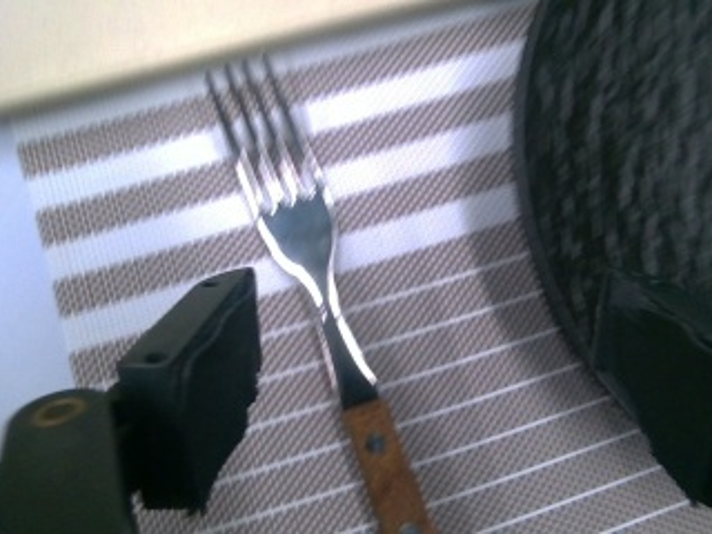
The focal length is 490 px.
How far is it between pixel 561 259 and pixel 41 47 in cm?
17.3

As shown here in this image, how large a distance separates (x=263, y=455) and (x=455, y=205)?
0.098 metres

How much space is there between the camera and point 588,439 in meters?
0.148

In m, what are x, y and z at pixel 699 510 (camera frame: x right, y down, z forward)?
(0.108, 0.077, 0.145)

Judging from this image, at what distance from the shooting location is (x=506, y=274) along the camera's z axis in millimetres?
153

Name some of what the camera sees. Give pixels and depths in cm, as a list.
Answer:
- striped woven placemat (134, 210): 15.5 cm
- wooden-handled steel fork (310, 252): 15.3 cm

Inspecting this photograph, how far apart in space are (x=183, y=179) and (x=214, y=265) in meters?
0.029

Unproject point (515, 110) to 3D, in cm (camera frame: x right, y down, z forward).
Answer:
(4.5, -4.5, 13.5)

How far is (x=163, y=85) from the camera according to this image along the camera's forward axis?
158mm

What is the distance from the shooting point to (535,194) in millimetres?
134

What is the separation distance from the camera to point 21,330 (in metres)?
0.153

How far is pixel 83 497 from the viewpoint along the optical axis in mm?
51

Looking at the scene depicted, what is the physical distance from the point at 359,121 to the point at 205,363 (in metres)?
0.107

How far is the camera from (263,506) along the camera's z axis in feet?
0.485

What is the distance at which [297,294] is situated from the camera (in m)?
0.153
